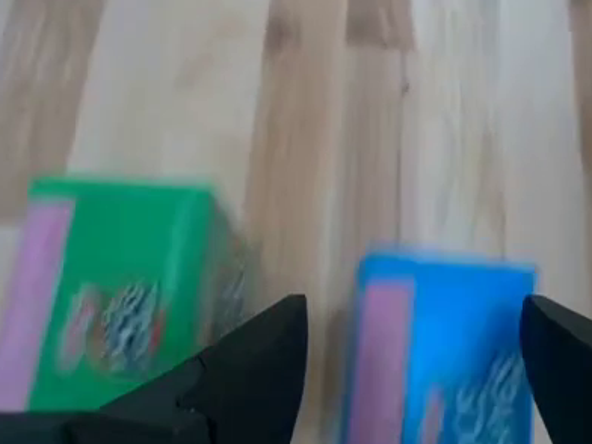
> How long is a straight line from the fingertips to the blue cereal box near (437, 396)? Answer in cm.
About 1.7cm
